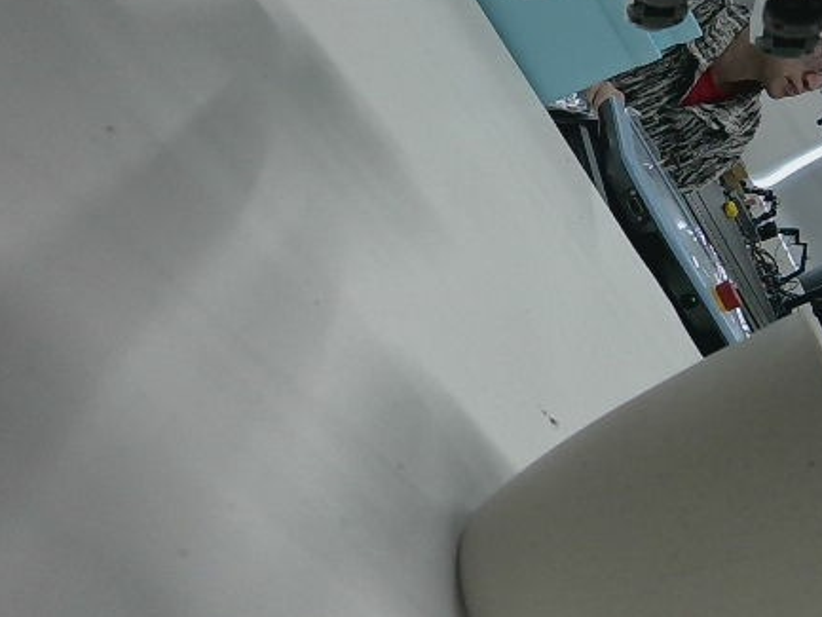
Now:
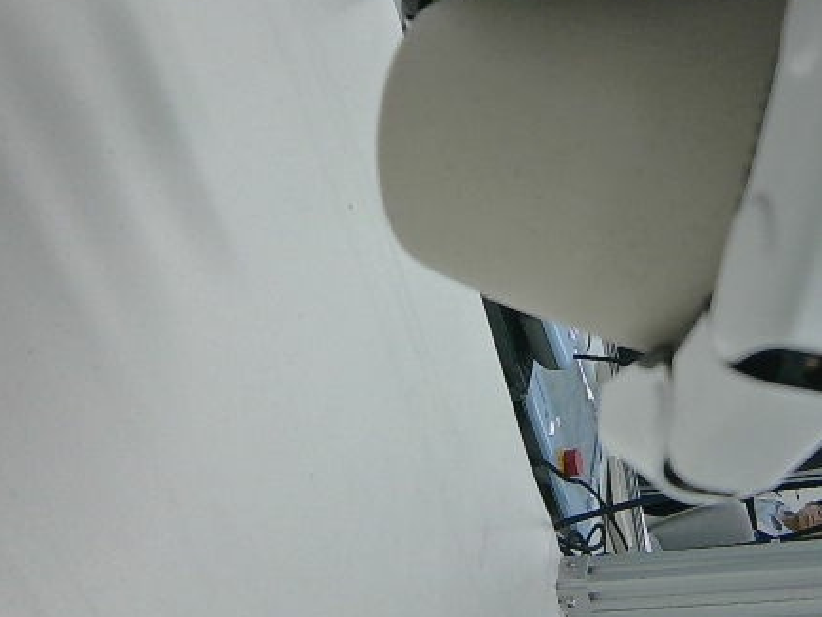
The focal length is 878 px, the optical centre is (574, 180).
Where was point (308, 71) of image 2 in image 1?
[618, 308]
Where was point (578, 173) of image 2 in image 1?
out of view
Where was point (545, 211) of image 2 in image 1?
out of view
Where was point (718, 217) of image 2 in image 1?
out of view
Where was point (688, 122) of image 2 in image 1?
out of view
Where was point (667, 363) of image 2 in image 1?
on the gripper
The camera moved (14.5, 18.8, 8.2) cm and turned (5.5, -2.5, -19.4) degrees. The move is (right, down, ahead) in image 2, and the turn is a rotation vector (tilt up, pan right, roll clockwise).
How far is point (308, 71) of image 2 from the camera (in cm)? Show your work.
Match in image 1: (618, 308)
Lens distortion: small
With the camera's turn undone = (618, 308) rotated by (-5.5, 2.5, 19.4) degrees = (597, 408)
Shift in y = 408 - 71 = 337 px
Pixels from centre = 408 - 180 = 228 px
Depth = (focal length * move down - pixels from centre * move ahead) / shift = (878 * 18.8 - 228 * 8.2) / 337 = (16506.4 - 1869.6) / 337 = 14636.8 / 337 = 43.4 cm
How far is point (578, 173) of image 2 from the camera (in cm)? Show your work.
Match in image 1: out of view, so can't triangulate
Depth ≈ 11.3 cm
